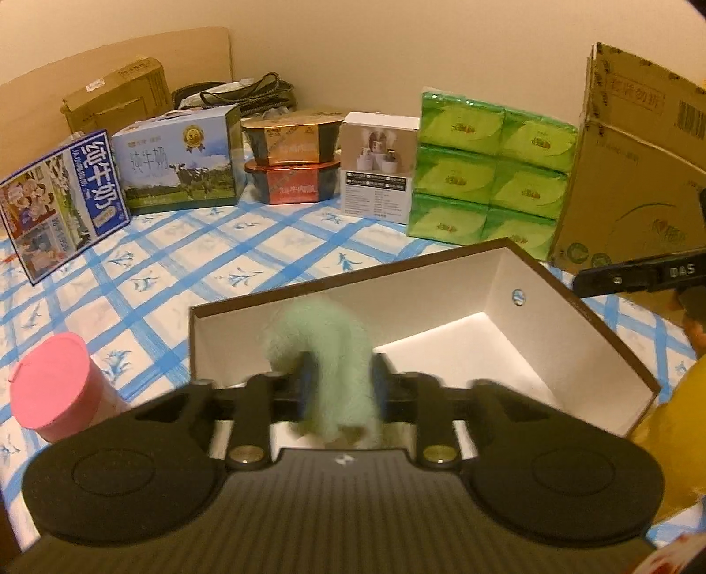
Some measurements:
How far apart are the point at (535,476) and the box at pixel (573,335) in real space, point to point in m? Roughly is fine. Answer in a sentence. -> distance from the point at (535,476) to the box at pixel (573,335) is roughly 0.30 meters
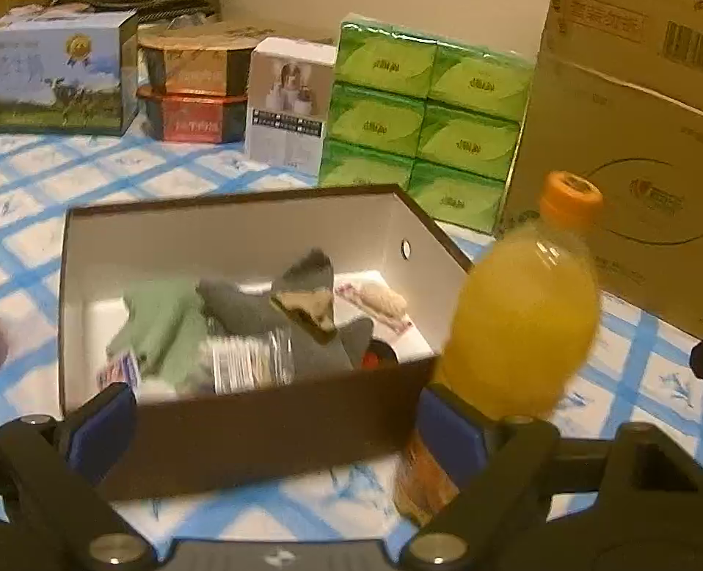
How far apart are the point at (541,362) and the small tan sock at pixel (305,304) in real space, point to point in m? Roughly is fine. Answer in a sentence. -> distance from the point at (541,362) to the small tan sock at pixel (305,304) is roughly 0.24 meters
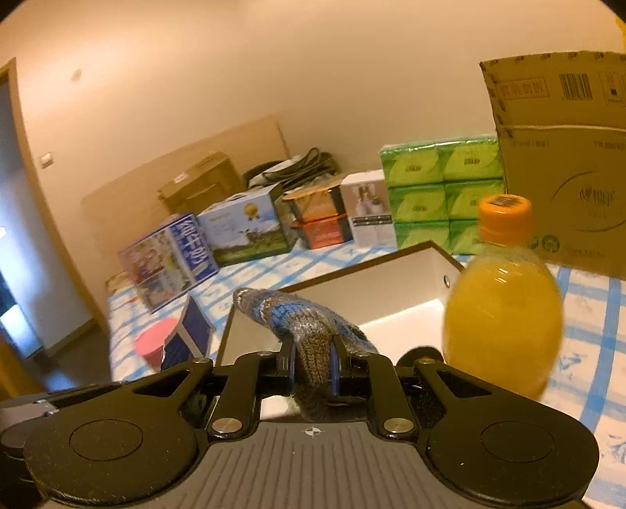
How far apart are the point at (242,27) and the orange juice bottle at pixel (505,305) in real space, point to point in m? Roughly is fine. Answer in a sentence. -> distance from the point at (242,27) to the orange juice bottle at pixel (505,305) is roughly 2.23 meters
